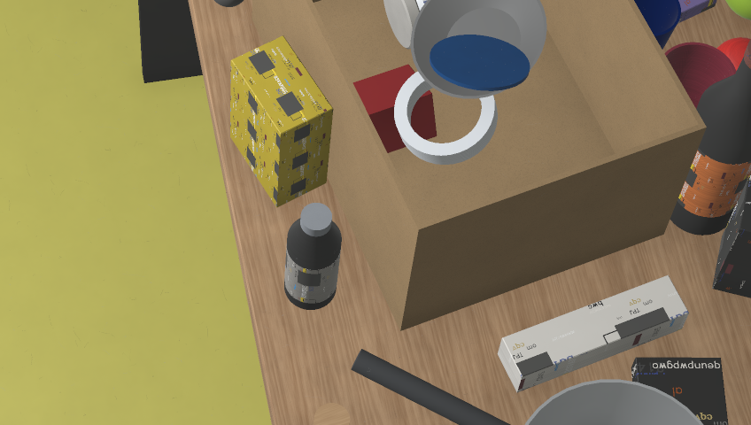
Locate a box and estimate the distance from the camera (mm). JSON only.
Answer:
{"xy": [592, 333], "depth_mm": 2116}

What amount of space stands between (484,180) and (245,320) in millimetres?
928

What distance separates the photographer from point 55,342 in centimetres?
305.3

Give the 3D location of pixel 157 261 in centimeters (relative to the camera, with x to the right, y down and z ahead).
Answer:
(-31.9, 7.2, 312.4)

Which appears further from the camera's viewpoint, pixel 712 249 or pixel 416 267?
pixel 712 249

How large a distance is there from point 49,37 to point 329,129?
4.170ft

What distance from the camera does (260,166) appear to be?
2.19 m

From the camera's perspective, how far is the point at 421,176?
2230 mm

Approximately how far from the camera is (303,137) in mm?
2105

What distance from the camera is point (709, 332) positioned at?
7.119 ft

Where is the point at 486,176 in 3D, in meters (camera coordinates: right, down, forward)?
(0.116, -0.038, 2.235)

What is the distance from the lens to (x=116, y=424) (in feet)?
9.84

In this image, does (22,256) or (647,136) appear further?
(22,256)

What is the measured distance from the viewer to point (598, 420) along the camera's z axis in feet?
6.84

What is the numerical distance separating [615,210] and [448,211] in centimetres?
19.2

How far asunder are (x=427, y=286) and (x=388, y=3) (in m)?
0.36

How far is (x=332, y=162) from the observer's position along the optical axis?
7.157 ft

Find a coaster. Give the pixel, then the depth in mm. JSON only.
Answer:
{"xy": [479, 62], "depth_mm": 2098}

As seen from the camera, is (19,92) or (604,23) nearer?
(604,23)
